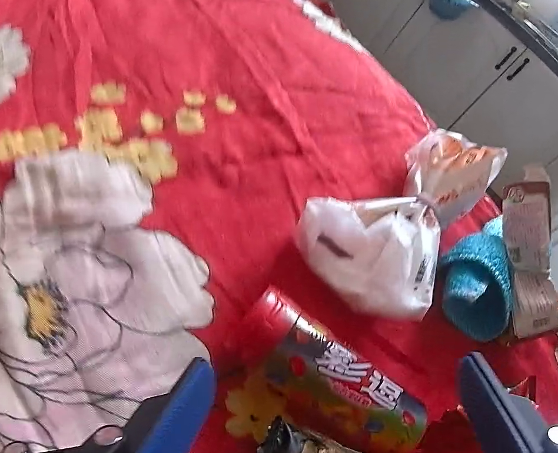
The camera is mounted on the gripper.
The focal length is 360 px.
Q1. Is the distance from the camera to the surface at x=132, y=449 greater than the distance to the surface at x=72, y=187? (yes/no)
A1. no

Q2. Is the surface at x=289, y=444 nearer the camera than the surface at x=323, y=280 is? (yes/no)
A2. yes

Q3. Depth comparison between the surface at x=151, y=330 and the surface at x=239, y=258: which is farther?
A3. the surface at x=239, y=258

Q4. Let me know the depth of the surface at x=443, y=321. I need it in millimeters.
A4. approximately 201 millimeters

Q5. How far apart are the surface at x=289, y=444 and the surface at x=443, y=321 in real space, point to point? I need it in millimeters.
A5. approximately 135 millimeters

